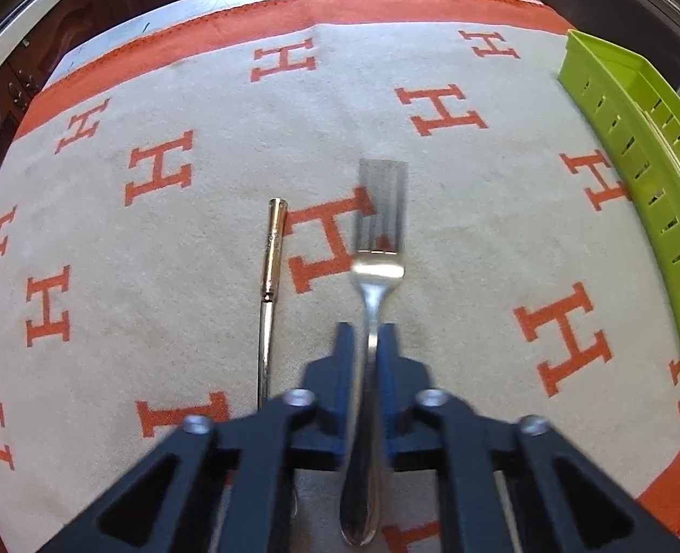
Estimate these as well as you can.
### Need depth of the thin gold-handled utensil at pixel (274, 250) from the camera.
Estimated at 5.7in.

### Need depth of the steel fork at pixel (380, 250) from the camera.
Estimated at 5.7in.

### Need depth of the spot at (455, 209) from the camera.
Estimated at 6.0in.

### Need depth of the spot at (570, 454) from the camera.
Estimated at 2.1in.

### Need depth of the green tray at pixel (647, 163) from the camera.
Estimated at 5.1in.

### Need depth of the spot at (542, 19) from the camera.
Estimated at 9.7in.

